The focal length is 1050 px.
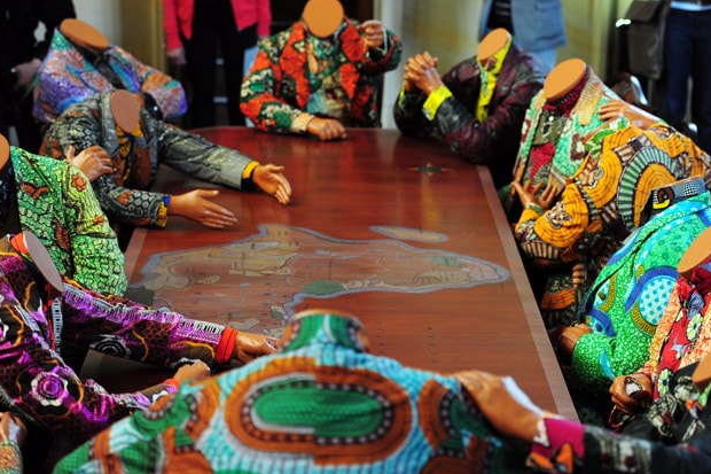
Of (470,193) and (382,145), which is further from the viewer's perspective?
(382,145)

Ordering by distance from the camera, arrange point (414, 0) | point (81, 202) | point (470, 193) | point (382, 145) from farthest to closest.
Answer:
point (414, 0)
point (382, 145)
point (470, 193)
point (81, 202)

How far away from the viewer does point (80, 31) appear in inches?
140

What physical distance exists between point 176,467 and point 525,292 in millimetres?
1226

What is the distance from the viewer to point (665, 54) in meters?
4.74

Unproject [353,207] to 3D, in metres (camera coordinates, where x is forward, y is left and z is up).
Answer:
(3.01, 0.00, 0.09)

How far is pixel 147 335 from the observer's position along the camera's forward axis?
201 centimetres

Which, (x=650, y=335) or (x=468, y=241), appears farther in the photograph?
(x=468, y=241)

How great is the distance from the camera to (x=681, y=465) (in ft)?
4.31

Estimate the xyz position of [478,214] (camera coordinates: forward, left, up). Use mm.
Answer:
(2964, -349, 65)

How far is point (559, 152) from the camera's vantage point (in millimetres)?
3028

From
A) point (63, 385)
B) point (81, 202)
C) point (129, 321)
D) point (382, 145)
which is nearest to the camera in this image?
point (63, 385)

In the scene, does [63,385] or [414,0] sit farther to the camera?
[414,0]

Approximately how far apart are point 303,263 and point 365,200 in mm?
570

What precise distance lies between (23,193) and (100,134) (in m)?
0.65

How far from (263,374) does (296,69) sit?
273 cm

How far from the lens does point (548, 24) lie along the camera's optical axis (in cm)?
472

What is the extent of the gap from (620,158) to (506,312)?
0.59m

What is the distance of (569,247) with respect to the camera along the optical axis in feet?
8.86

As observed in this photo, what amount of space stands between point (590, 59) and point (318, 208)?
349 cm

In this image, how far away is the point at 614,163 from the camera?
8.49 ft

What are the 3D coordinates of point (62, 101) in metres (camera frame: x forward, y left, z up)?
(3.54, 0.99, 0.46)

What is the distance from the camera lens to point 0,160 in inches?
88.4
